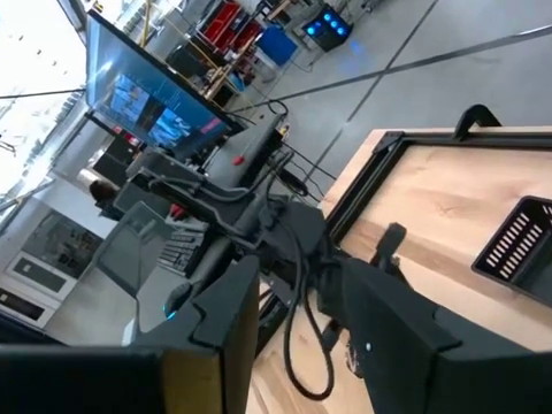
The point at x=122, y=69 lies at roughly ninety-seven centimetres from the camera.
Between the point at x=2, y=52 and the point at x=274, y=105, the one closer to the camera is the point at x=2, y=52.
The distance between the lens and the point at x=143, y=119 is one hundred twenty centimetres.
